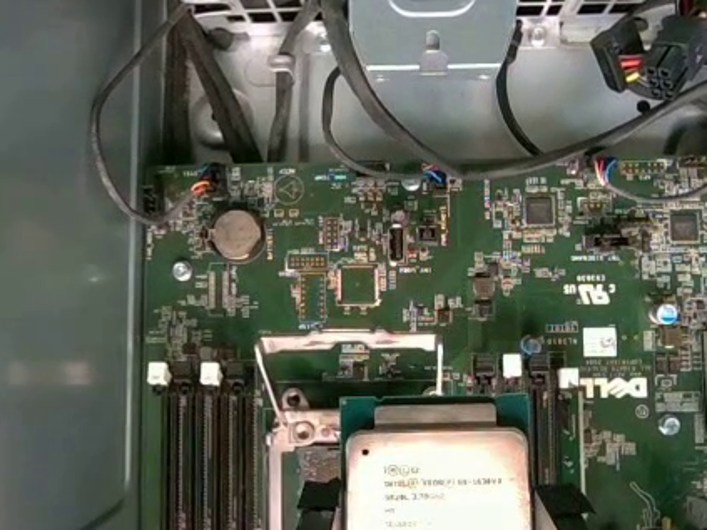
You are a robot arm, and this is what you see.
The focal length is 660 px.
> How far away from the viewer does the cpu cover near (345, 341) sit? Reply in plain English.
It's about 26.9 cm away.
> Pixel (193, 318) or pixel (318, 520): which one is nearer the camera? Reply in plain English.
That's pixel (318, 520).
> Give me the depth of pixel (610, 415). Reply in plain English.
Roughly 25.7 cm from the viewpoint.
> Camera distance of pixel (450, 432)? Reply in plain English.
Roughly 15.3 cm from the viewpoint.
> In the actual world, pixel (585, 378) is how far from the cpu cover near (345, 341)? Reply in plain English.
About 9.7 cm, straight-line.
